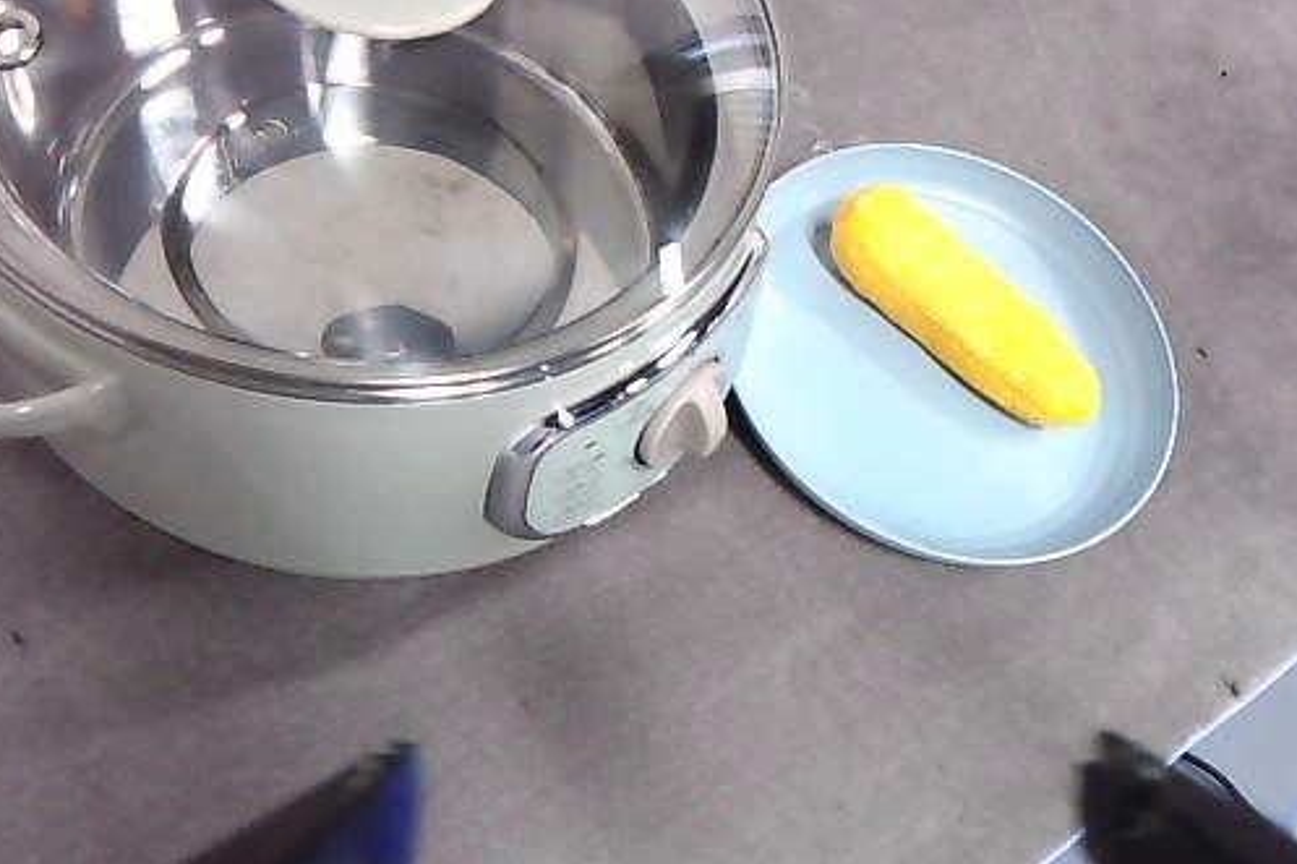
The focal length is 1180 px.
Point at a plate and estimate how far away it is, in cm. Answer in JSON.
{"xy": [943, 468], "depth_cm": 47.5}
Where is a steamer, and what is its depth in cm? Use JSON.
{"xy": [293, 468], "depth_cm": 31.9}
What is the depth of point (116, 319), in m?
0.283
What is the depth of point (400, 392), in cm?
29.3
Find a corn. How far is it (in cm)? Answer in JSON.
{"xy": [966, 301], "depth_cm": 48.3}
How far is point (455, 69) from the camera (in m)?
0.419
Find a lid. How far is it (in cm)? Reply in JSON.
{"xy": [632, 66], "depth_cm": 40.8}
